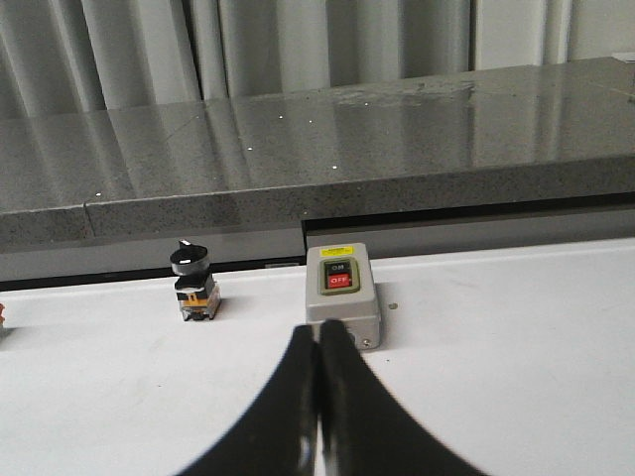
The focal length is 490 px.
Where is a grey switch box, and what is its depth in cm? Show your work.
Location: (340, 285)
Edges: (306, 299), (376, 295)
Apparent size = √((376 - 306)² + (299 - 295)²) = 70 px
True size ≈ 5.6 cm
Depth = focal length × true size / apparent size = 490 × 5.6 / 70 = 39.2 cm
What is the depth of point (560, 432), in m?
0.31
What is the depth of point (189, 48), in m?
1.05
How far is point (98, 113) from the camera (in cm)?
105.4
